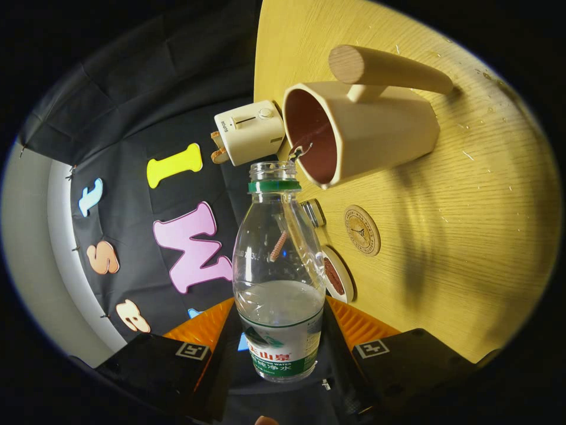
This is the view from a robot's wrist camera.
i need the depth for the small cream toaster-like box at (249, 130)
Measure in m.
About 0.391 m.
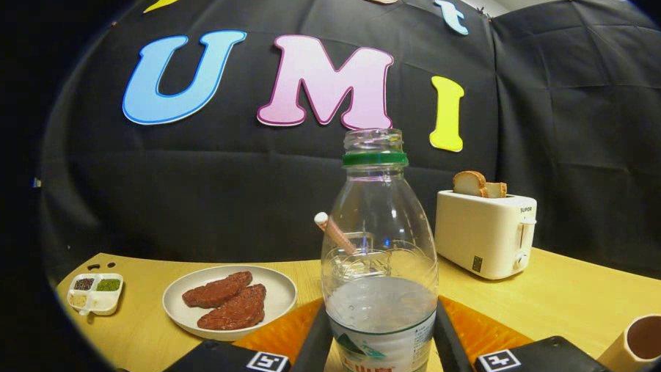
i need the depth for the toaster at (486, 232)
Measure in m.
About 0.331 m.
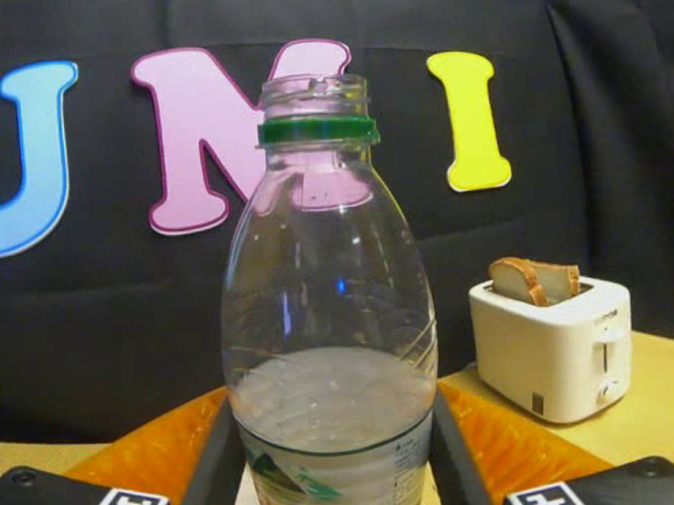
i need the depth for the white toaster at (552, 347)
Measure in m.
About 0.404 m.
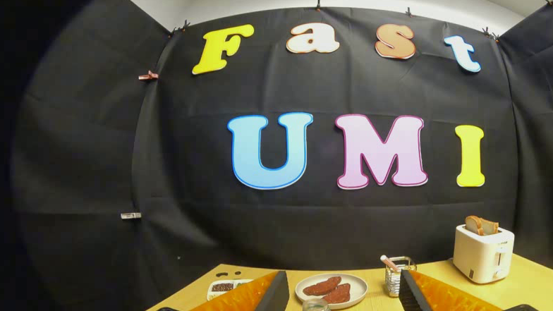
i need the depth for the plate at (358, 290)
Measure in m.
About 0.467 m.
